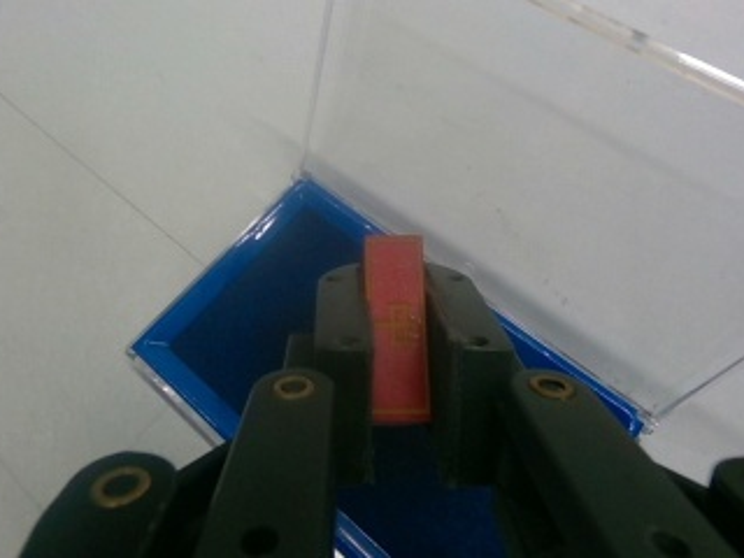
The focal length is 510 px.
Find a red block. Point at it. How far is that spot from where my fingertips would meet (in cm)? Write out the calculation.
Where the fingertips would meet: at (385, 307), depth ≈ 11.2 cm
Red block: at (391, 252), depth ≈ 9.7 cm
Forward = object depth - fingertip depth = 9.7 - 11.2 = -1.5 cm
Right of the fingertips ≈ 0.0 cm
Down from the fingertips ≈ -1.2 cm
Total distance = √(forward² + right² + down²) = √((-1.5)² + 0.0² + (-1.2)²) = 1.9 cm
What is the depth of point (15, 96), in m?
0.228
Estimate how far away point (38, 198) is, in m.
0.205
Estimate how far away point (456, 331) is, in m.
0.079
